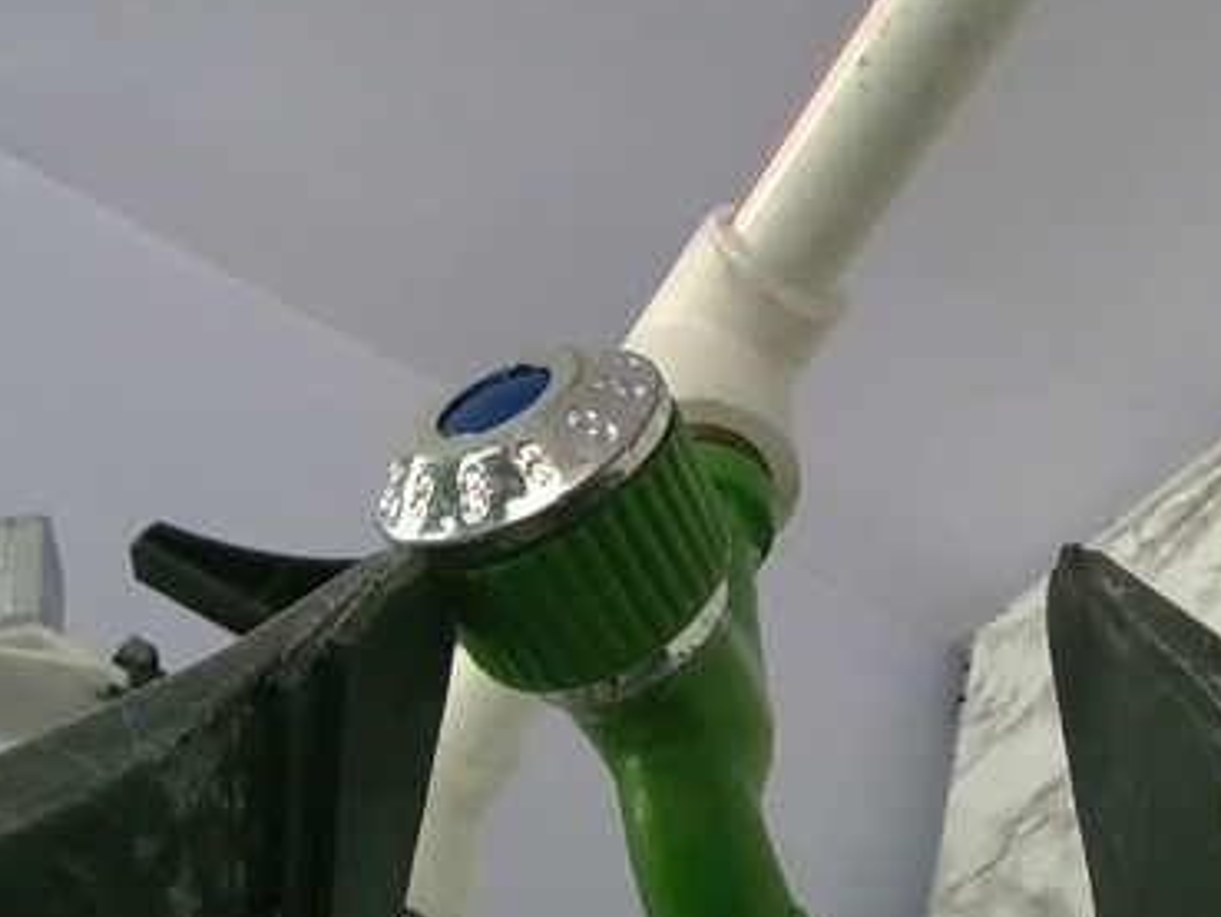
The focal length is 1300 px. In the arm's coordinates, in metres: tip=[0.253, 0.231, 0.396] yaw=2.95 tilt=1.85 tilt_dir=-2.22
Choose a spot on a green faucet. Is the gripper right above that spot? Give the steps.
Green faucet: at (670, 776)
Going straight down, the gripper lands at: (743, 589)
Offset right in the picture ≈ -0.028 m
Offset up in the picture ≈ 0.003 m
Picture right, in the arm's axes = (cos(yaw), sin(yaw)) = (cos(2.95), sin(2.95)) = (-0.982, 0.190)
Picture up, in the arm's axes = (-sin(yaw), cos(yaw)) = (-0.190, -0.982)
Move = offset right × picture right + offset up × picture up = -0.028 × (-0.982, 0.190) + 0.003 × (-0.190, -0.982) = (0.027, -0.008) m
Goal = tip + move = (0.253, 0.231) + (0.027, -0.008) = (0.280, 0.223) m
Length of the move = √(0.027² + (-0.008)²) = 0.028 m
Lined up (within 0.02 m)? 0.028 ≥ 0.02, so no
